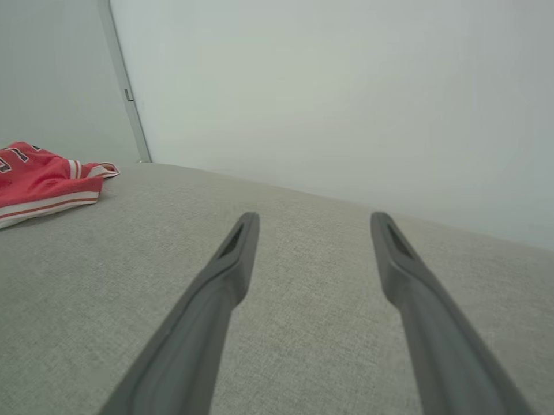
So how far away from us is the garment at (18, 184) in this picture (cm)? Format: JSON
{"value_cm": 41}
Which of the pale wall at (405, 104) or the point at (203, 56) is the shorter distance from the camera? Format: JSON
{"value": "pale wall at (405, 104)"}
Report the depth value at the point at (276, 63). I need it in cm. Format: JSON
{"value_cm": 58}
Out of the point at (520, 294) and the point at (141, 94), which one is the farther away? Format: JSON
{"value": "point at (141, 94)"}
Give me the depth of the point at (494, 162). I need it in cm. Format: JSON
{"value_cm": 42}
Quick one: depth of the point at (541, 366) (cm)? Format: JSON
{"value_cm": 16}
